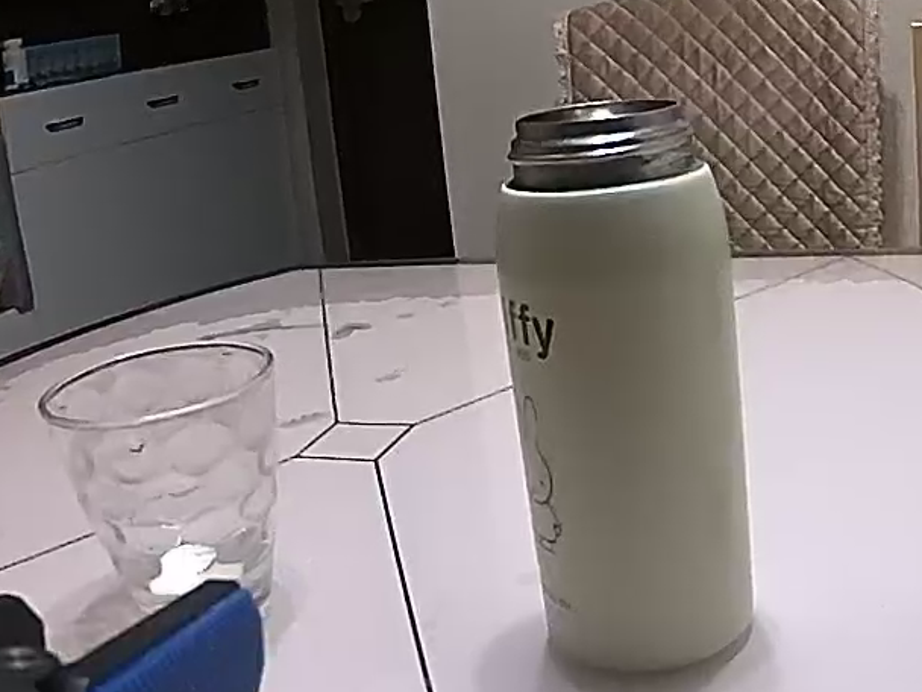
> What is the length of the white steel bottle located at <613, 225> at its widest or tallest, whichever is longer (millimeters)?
around 164 mm
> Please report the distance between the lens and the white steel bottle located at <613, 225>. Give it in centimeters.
around 29.3 cm
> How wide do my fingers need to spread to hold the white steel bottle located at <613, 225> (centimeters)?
around 6.2 cm
